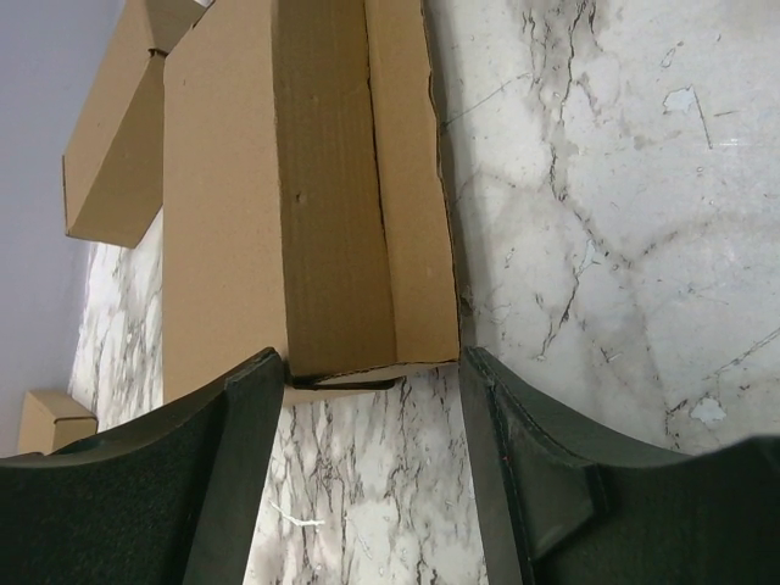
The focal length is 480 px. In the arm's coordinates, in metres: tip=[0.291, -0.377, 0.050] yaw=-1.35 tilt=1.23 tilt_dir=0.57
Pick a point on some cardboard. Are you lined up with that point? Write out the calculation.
Cardboard: at (55, 421)
Going straight down, the gripper lands at: (412, 362)
Offset right in the image: about -0.393 m
Offset up in the image: about -0.028 m
Image right, in the arm's axes = (cos(yaw), sin(yaw)) = (cos(-1.35), sin(-1.35)) = (0.219, -0.976)
Image up, in the arm's axes = (-sin(yaw), cos(yaw)) = (0.976, 0.219)
Move = offset right * image right + offset up * image up = -0.393 * (0.219, -0.976) + (-0.028) * (0.976, 0.219) = (-0.113, 0.377) m
New position = tip + move = (0.291, -0.377) + (-0.113, 0.377) = (0.178, 0.000) m
Length of the move = sqrt((-0.113)^2 + 0.377^2) = 0.394 m
Lined up (within 0.02 m)? 0.394 >= 0.02, so no
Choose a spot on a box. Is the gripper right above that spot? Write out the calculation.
Box: at (307, 249)
Going straight down, the gripper lands at: (412, 362)
Offset right in the image: about -0.020 m
Offset up in the image: about 0.037 m
Image right, in the arm's axes = (cos(yaw), sin(yaw)) = (cos(-1.35), sin(-1.35)) = (0.219, -0.976)
Image up, in the arm's axes = (-sin(yaw), cos(yaw)) = (0.976, 0.219)
Move = offset right * image right + offset up * image up = -0.020 * (0.219, -0.976) + 0.037 * (0.976, 0.219) = (0.032, 0.028) m
New position = tip + move = (0.291, -0.377) + (0.032, 0.028) = (0.323, -0.349) m
Length of the move = sqrt(0.032^2 + 0.028^2) = 0.043 m
Lined up (within 0.02 m)? 0.043 >= 0.02, so no
